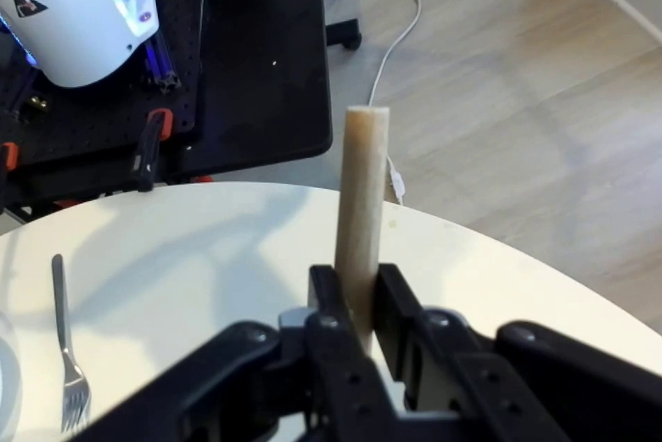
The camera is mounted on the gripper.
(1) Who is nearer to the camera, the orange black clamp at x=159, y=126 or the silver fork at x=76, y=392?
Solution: the silver fork
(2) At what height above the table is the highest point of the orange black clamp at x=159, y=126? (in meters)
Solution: 0.029 m
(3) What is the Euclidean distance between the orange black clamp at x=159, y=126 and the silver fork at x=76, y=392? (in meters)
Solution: 0.297 m
